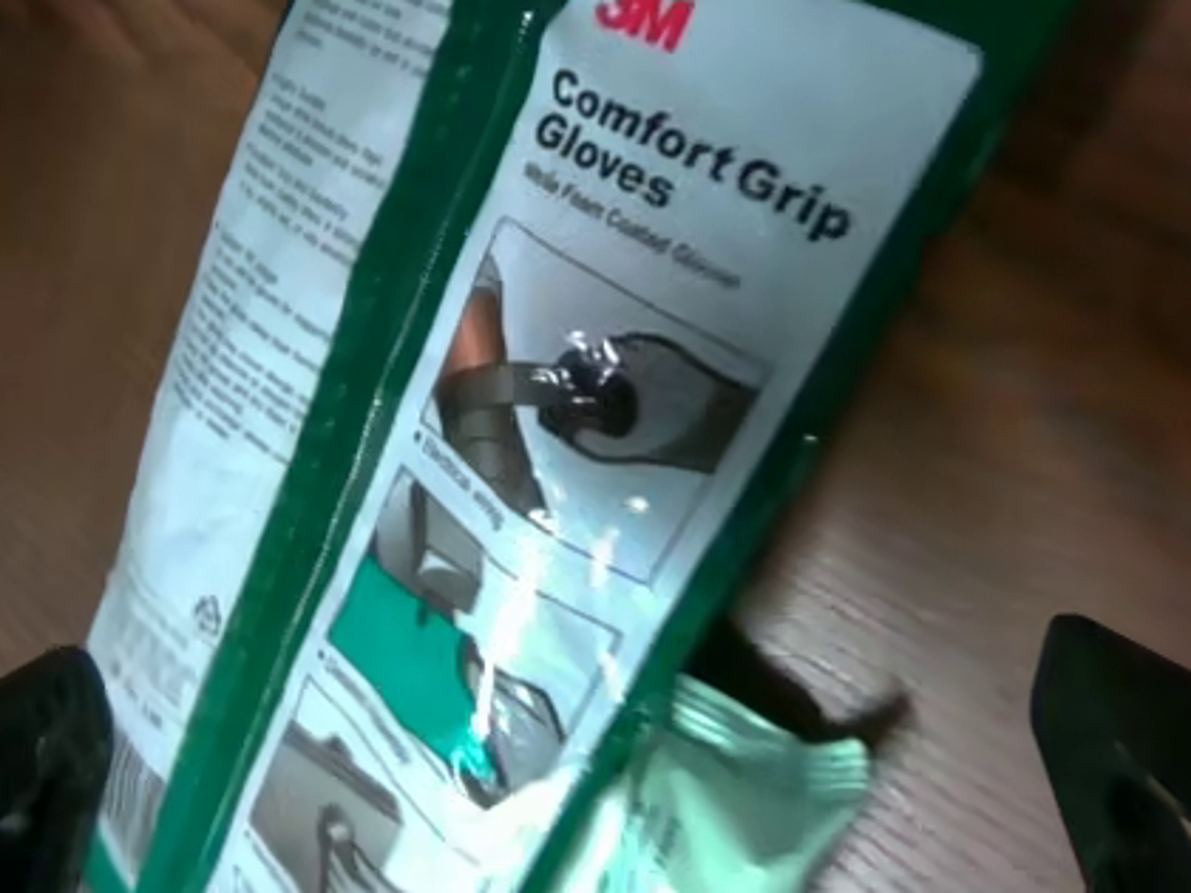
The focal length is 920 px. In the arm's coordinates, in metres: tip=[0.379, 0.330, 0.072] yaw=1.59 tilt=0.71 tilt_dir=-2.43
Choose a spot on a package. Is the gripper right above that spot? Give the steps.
Package: at (636, 94)
Spot straight below the gripper: (711, 639)
Error right in the picture ≈ -0.005 m
Error up in the picture ≈ 0.081 m
Picture right, in the arm's axes = (cos(yaw), sin(yaw)) = (cos(1.59), sin(1.59)) = (-0.019, 1.000)
Picture up, in the arm's axes = (-sin(yaw), cos(yaw)) = (-1.000, -0.019)
Move = error right · picture right + error up · picture up = -0.005 · (-0.019, 1.000) + 0.081 · (-1.000, -0.019) = (-0.081, -0.007) m
Goal = tip + move = (0.379, 0.330) + (-0.081, -0.007) = (0.298, 0.323) m
Length of the move = √((-0.081)² + (-0.007)²) = 0.081 m
Lined up (within 0.02 m)? 0.081 ≥ 0.02, so no
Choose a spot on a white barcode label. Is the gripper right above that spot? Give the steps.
White barcode label: at (134, 789)
Spot straight below the gripper: (711, 639)
Error right in the picture ≈ -0.143 m
Error up in the picture ≈ -0.049 m
Picture right, in the arm's axes = (cos(yaw), sin(yaw)) = (cos(1.59), sin(1.59)) = (-0.019, 1.000)
Picture up, in the arm's axes = (-sin(yaw), cos(yaw)) = (-1.000, -0.019)
Move = error right · picture right + error up · picture up = -0.143 · (-0.019, 1.000) + (-0.049) · (-1.000, -0.019) = (0.052, -0.142) m
Goal = tip + move = (0.379, 0.330) + (0.052, -0.142) = (0.431, 0.188) m
Length of the move = √(0.052² + (-0.142)²) = 0.151 m
Lined up (within 0.02 m)? 0.151 ≥ 0.02, so no
